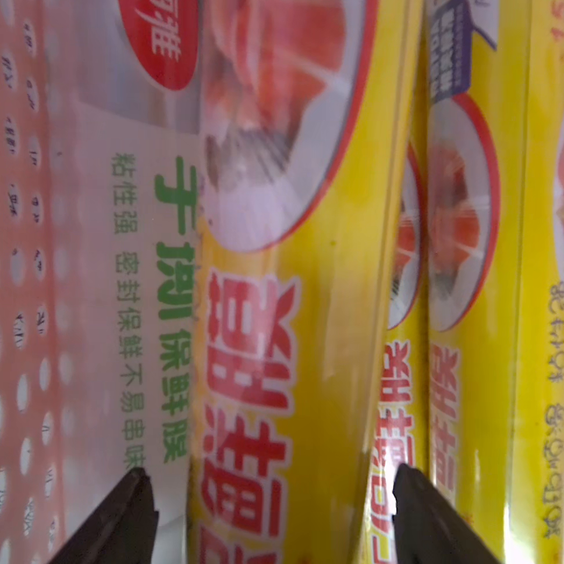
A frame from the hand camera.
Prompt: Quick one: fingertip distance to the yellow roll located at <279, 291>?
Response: 5.4 cm

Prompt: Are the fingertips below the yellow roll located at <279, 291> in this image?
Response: yes

